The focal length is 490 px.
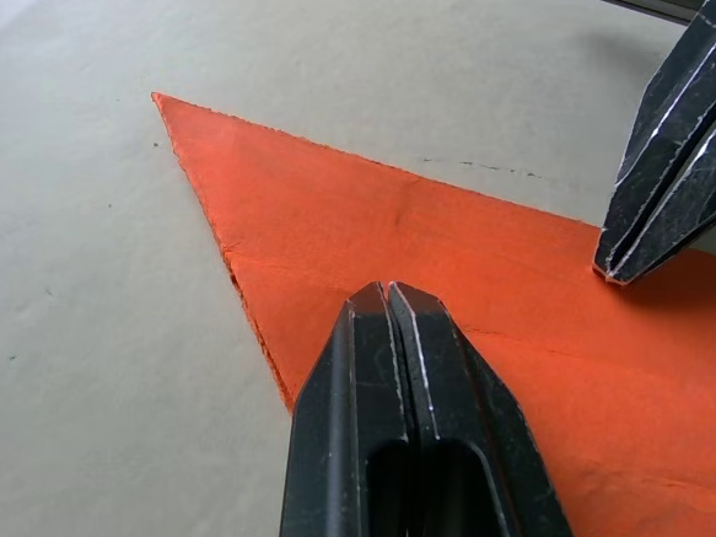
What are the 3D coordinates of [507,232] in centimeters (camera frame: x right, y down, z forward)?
(3.6, -0.8, 11.6)

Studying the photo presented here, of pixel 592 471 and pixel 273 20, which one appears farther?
pixel 273 20

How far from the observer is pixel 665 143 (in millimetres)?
98

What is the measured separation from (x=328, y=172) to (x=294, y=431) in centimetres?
7.3

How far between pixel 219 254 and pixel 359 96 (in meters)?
0.062

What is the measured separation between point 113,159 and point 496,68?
11.2cm

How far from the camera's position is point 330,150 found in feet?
0.407

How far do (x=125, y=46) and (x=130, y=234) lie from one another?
0.227 ft

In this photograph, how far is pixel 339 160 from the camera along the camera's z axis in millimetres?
123

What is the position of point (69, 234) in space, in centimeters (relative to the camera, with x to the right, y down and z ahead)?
(-6.6, -0.8, 10.9)

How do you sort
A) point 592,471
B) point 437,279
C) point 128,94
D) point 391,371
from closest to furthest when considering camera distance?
point 391,371 < point 592,471 < point 437,279 < point 128,94

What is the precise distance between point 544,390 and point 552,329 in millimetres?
14

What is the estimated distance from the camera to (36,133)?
124mm

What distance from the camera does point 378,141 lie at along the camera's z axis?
0.128 meters

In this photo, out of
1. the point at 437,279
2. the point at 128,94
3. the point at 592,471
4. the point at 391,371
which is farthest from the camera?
the point at 128,94

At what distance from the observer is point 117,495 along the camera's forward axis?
8.3 centimetres

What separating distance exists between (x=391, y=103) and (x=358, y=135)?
0.64 inches

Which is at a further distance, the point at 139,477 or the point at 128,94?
the point at 128,94

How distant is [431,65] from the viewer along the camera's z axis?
0.477 feet

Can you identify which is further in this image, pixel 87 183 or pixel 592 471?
pixel 87 183

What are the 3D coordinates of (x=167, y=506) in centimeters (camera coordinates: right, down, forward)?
(-3.3, 4.1, 8.2)

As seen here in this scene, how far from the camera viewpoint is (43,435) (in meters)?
0.087

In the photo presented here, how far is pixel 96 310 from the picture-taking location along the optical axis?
0.100 metres
